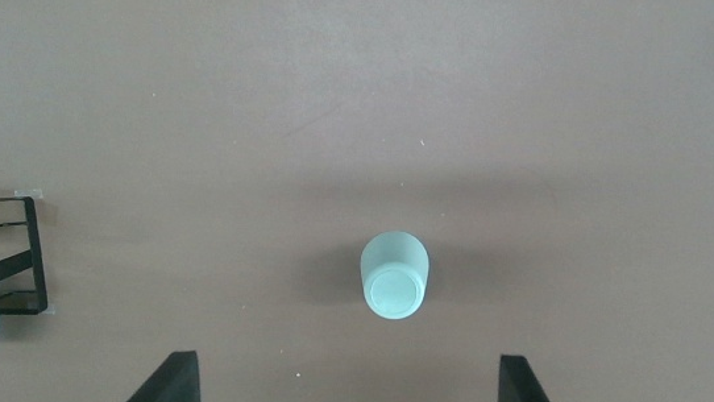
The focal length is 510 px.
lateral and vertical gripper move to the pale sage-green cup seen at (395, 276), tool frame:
Right 0.02 metres; down 0.06 metres.
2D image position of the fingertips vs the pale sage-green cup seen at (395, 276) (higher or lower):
Lower.
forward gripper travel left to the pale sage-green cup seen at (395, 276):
0.30 metres.
